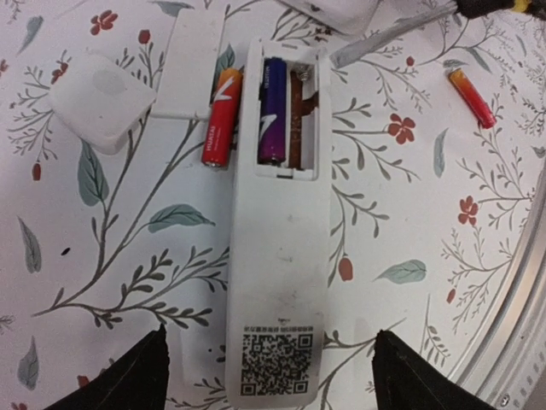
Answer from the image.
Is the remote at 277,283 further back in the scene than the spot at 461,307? no
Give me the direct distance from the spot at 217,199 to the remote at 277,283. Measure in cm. 4.3 centimetres
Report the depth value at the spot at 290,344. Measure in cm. 9.5 centimetres
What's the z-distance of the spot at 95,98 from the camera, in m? 0.108 metres
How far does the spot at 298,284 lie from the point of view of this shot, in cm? 9.8 centimetres
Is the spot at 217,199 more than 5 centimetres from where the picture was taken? yes
